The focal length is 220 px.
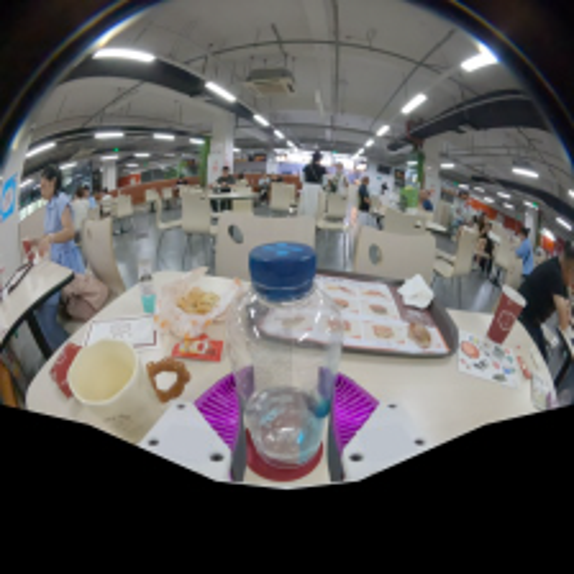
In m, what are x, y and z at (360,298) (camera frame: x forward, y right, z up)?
(0.475, 0.157, -0.028)

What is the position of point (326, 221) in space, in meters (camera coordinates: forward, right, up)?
(2.994, 0.531, 0.890)

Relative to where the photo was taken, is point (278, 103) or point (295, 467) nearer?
point (295, 467)

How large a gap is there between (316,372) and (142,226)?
5614 millimetres

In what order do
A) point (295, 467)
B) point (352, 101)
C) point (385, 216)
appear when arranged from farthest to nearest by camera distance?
point (352, 101), point (385, 216), point (295, 467)

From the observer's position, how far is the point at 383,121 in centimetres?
451.5

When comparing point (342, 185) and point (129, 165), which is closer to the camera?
point (342, 185)

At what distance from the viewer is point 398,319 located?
1.346 feet

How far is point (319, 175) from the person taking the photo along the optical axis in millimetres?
3605

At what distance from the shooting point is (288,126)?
5842 mm

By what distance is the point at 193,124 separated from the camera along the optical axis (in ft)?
16.612

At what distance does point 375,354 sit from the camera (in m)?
0.332

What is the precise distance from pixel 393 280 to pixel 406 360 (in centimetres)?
28.3

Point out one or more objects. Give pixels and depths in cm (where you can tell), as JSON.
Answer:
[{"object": "counter", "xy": [385, 385], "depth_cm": 27.5}, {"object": "ceiling strips", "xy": [124, 55]}]

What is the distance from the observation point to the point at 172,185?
5.594m

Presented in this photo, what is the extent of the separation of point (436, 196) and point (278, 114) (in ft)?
17.251

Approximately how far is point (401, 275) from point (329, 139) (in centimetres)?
736.4

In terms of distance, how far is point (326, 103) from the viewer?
4.049 m
